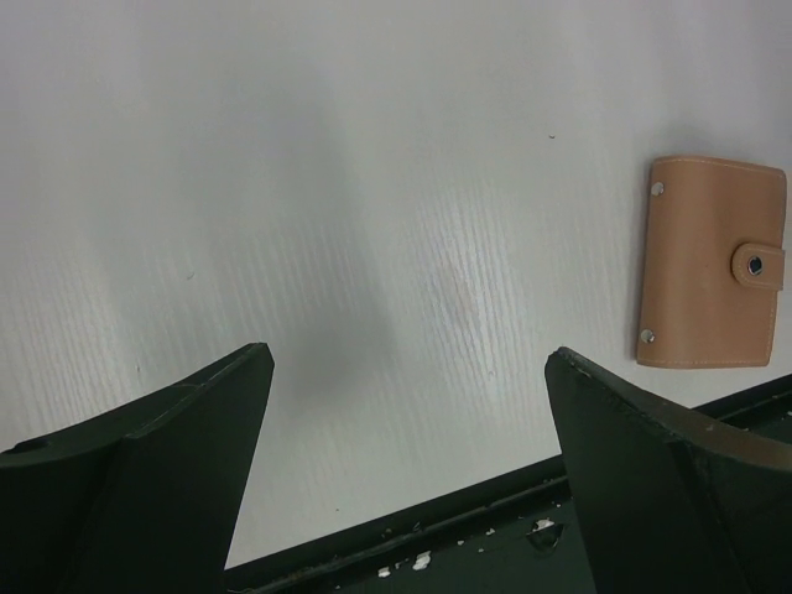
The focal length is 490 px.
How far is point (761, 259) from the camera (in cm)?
24.4
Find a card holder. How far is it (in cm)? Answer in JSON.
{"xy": [712, 262], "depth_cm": 23.8}
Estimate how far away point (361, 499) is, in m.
0.220
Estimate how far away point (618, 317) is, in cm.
24.8
